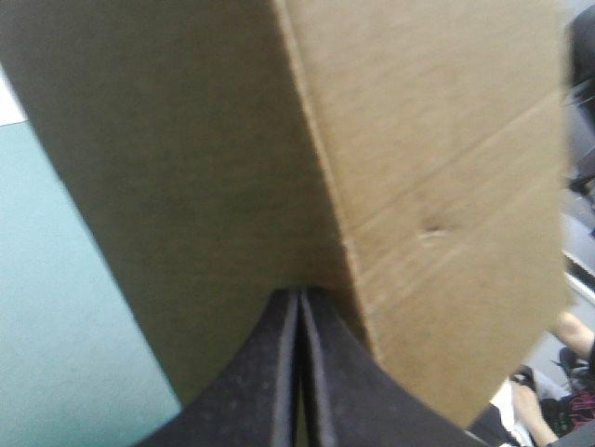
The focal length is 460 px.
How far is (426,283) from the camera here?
13.9 centimetres

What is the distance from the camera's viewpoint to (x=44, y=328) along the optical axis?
0.438 metres

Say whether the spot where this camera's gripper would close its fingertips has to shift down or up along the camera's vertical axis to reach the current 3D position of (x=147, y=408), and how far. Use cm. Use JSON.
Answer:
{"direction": "down", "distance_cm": 16.1}

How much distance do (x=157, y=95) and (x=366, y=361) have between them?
3.34 inches

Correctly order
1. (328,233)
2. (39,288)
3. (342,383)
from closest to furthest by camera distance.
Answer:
1. (342,383)
2. (328,233)
3. (39,288)

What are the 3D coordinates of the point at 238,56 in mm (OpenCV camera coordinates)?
(-12, -32, 103)

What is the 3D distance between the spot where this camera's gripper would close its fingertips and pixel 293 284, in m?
0.010

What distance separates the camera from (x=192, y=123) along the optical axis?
11.9cm

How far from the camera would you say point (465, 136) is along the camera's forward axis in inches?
5.54

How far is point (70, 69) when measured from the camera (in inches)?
5.46

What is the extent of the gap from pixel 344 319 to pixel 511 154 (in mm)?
86

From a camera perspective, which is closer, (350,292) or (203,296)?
(350,292)

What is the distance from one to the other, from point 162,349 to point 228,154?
0.104m

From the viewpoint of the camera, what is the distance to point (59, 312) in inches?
18.05

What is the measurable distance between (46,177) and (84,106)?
0.516 meters

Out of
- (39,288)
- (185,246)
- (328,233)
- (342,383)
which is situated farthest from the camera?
(39,288)

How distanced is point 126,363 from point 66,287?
106mm

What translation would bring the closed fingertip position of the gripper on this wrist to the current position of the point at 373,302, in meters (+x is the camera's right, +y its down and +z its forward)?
(0.020, -0.004, 0.003)

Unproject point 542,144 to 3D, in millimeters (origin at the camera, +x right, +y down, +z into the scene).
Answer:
(91, -20, 170)

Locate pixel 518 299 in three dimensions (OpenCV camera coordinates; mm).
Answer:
(87, 38, 180)

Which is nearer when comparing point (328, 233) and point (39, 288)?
point (328, 233)

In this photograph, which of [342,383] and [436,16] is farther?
[436,16]

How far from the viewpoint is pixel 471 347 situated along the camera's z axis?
0.164 m

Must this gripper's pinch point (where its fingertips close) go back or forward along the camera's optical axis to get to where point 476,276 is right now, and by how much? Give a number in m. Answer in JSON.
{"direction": "forward", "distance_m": 0.037}

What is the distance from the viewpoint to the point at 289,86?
99mm

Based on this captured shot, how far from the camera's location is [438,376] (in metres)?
0.152

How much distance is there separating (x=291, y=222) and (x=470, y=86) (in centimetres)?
7.1
